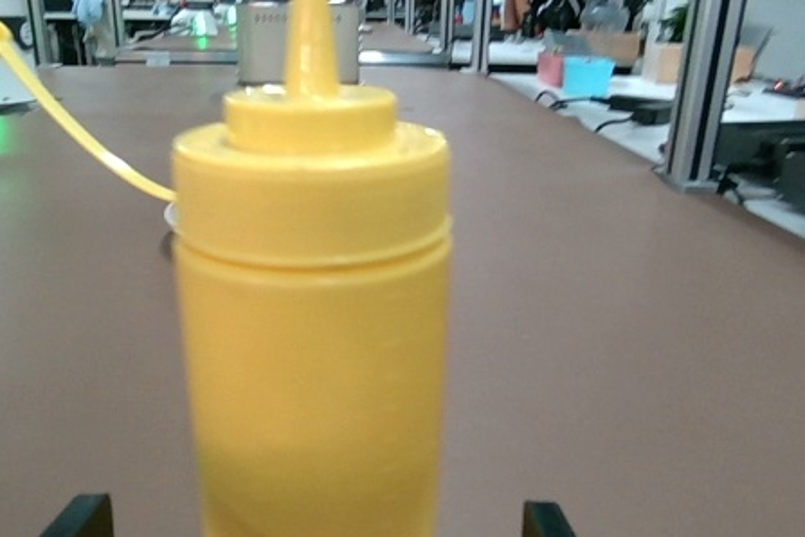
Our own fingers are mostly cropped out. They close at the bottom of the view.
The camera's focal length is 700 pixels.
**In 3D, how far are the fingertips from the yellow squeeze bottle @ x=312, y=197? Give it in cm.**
Approximately 8.2 cm

